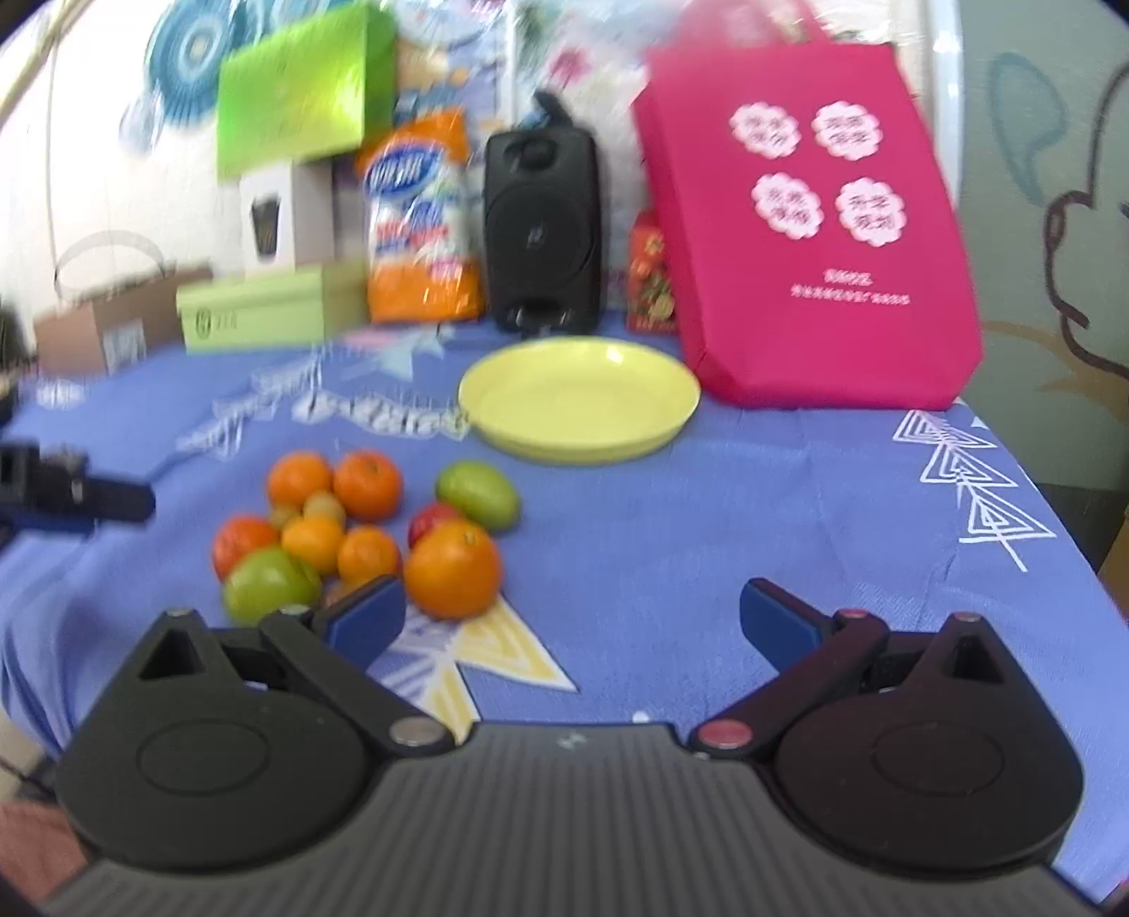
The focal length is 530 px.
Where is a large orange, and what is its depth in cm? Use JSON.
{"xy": [454, 570], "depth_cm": 20.2}
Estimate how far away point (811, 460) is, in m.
0.334
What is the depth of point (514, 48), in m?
0.510
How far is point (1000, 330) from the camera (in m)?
0.538
